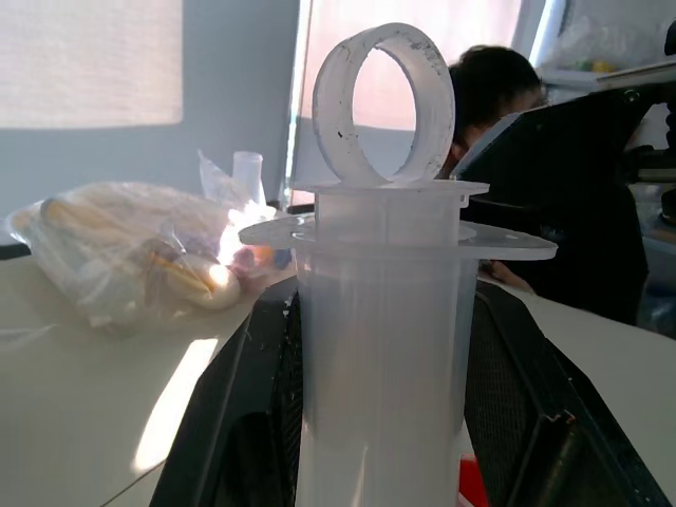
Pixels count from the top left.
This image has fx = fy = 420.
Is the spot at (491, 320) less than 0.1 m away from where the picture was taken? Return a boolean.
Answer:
true
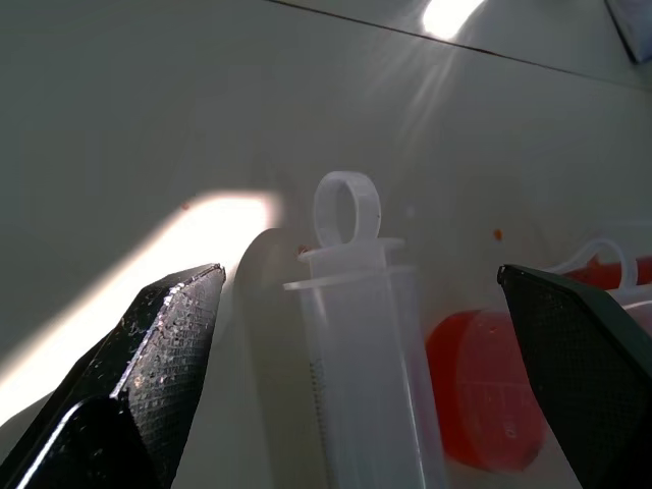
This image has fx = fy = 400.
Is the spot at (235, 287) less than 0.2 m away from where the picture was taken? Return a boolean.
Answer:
true
